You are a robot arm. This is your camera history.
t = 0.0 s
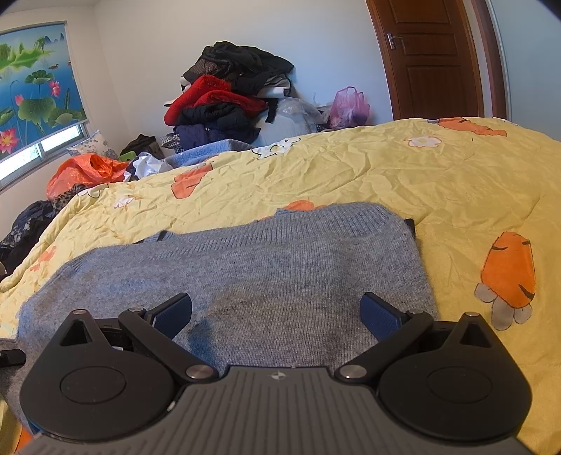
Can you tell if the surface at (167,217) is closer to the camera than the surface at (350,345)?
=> no
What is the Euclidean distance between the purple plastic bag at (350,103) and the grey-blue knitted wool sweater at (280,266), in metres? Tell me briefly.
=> Just about 1.8 m.
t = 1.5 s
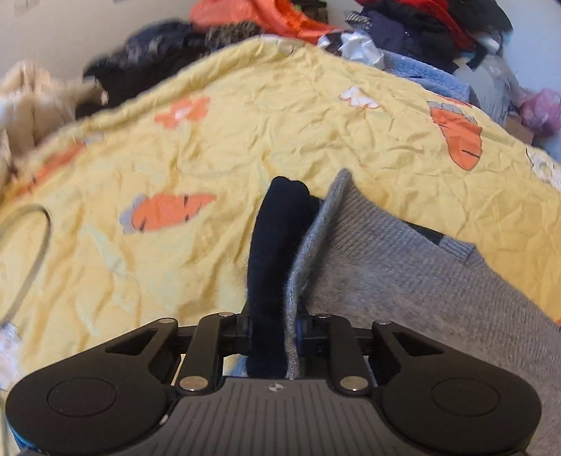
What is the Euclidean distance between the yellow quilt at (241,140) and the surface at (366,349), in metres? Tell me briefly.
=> ~0.3 m
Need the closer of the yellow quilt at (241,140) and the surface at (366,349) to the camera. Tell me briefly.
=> Should be the surface at (366,349).
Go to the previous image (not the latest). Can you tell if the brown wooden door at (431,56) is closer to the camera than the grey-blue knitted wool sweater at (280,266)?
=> no
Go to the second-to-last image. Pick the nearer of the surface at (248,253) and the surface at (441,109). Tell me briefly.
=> The surface at (248,253) is nearer the lens.
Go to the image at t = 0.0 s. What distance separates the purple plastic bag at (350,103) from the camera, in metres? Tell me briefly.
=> 1.7 m.
